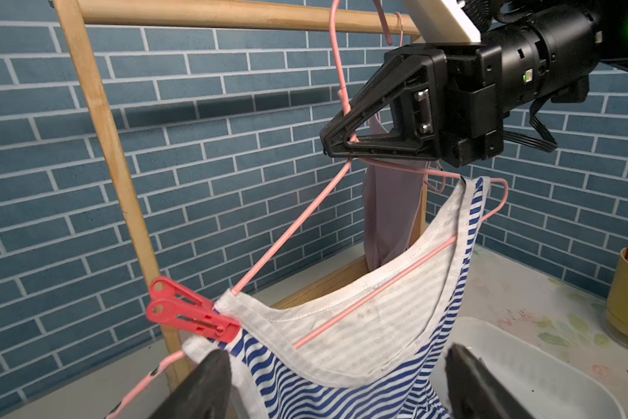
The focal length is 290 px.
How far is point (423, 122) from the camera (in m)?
0.183
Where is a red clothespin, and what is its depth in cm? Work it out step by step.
Location: (181, 309)
Endpoints: (151, 297), (239, 324)
Size in the image = √((239 - 151)² + (324 - 297)²) = 92 px
Real size ≈ 5.2 cm
Depth = focal length · real size / size in the image = 290 · 5.2 / 92 = 16.4 cm
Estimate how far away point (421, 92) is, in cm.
17.2
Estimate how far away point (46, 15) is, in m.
0.446
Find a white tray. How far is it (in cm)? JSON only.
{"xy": [566, 400], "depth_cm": 46.2}
